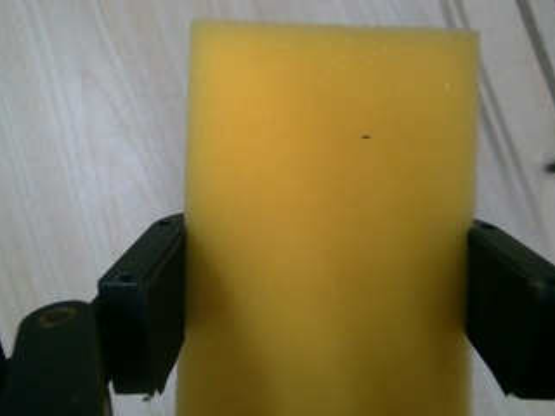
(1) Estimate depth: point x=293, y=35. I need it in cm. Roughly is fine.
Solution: 8 centimetres
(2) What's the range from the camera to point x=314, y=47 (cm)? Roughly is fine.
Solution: 8 centimetres
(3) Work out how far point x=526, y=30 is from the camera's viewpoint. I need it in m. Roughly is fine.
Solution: 0.17 metres
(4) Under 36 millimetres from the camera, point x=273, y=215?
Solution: No
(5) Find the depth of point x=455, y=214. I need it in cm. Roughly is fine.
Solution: 8 centimetres
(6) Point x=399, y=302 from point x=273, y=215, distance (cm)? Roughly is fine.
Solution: 3 centimetres
